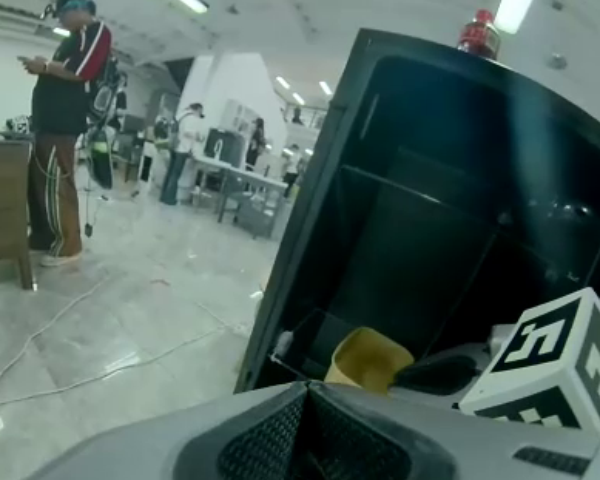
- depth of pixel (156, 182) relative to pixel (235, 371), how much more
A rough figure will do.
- About 2.4 m further away.
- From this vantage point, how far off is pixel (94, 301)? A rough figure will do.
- 0.9 m or so.
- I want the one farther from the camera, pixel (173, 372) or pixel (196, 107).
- Pixel (196, 107) is the more distant one.
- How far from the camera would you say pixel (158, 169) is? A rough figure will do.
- That's 3.3 m.
